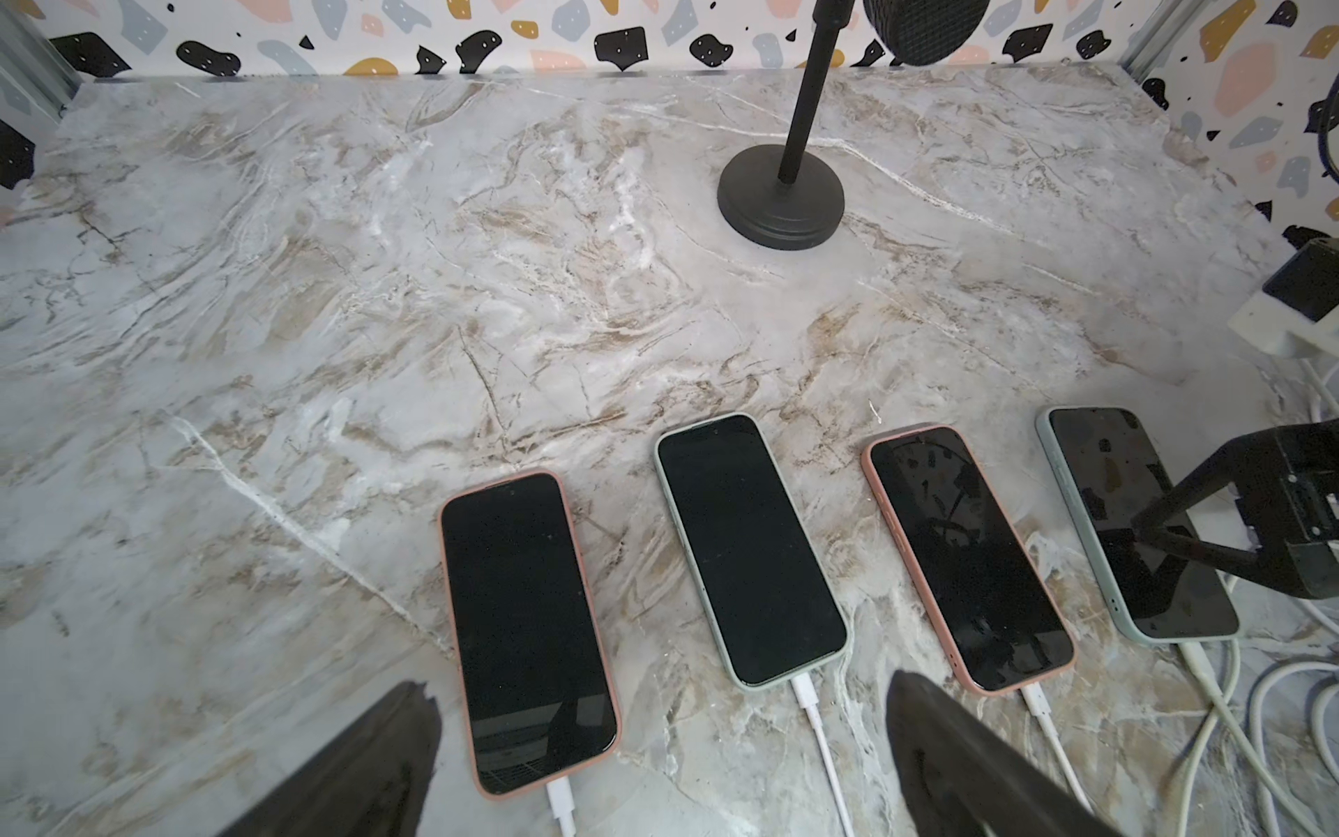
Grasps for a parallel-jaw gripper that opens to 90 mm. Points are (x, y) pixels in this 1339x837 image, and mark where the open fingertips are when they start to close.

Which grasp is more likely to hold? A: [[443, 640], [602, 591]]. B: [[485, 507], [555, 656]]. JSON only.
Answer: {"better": "A", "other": "too_narrow"}

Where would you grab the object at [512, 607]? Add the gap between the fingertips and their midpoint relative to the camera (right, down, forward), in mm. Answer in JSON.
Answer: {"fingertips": [[440, 648], [605, 588]], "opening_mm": 90, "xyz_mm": [-74, 93, 257]}

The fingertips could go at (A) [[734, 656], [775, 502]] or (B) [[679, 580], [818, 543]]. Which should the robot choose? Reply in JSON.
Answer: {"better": "B", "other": "too_narrow"}

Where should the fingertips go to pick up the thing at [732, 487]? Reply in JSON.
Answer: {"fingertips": [[686, 601], [822, 548]]}

